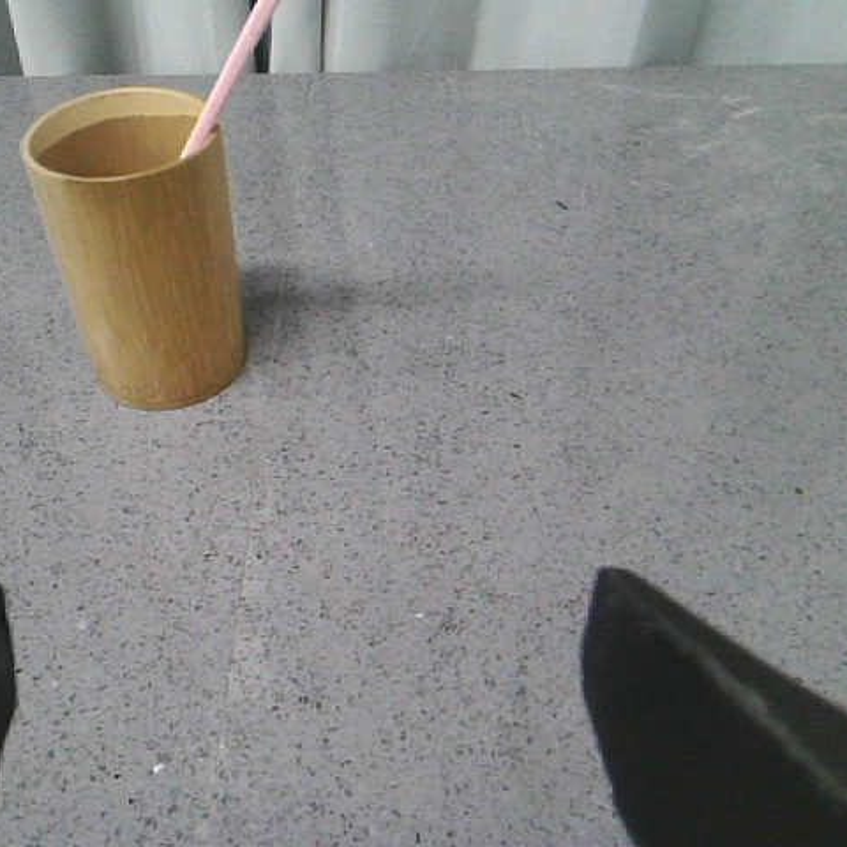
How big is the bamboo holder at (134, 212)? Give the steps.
Physical size ≈ 14.7 cm
Edges: (104, 93), (203, 400)
Size in the image = √((203 - 104)² + (400 - 93)²) = 323 px
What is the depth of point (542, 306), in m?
0.473
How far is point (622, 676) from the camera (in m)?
0.104
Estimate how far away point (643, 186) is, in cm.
55.1
